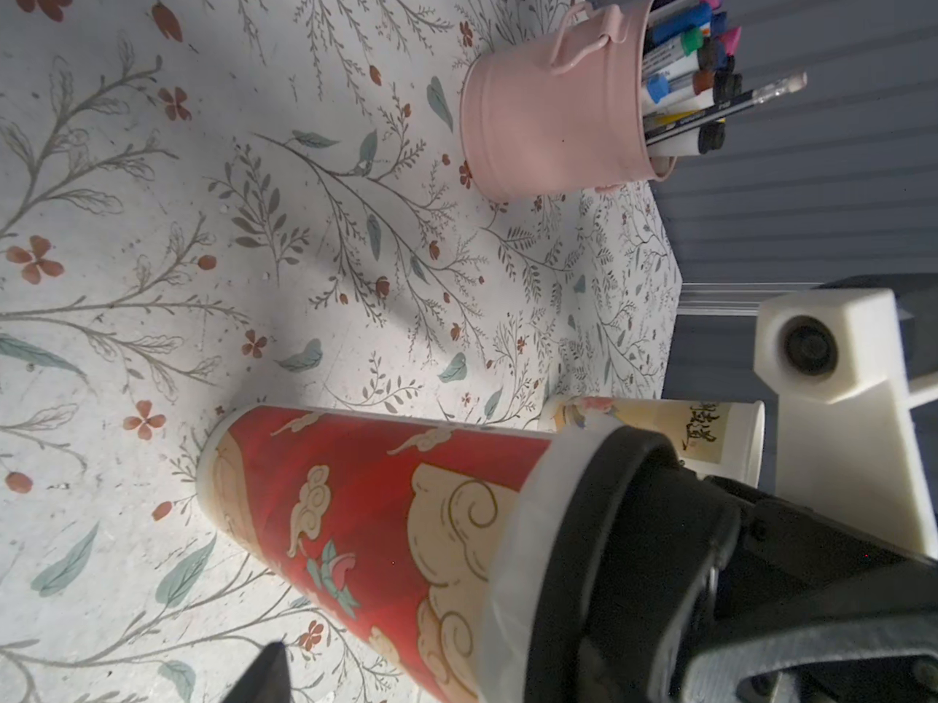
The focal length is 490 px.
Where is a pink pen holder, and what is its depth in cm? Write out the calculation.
Location: (552, 96)
Edge pixels: (459, 114), (640, 91)
Apparent span = sqrt((640 - 459)^2 + (114 - 91)^2) = 182 px
Real span: about 11.2 cm
Distance from the camera = focal length * real span / apparent span = 490 * 11.2 / 182 = 30.2 cm
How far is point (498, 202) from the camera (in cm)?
36.3
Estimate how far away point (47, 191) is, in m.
0.161
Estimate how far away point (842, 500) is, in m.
0.157
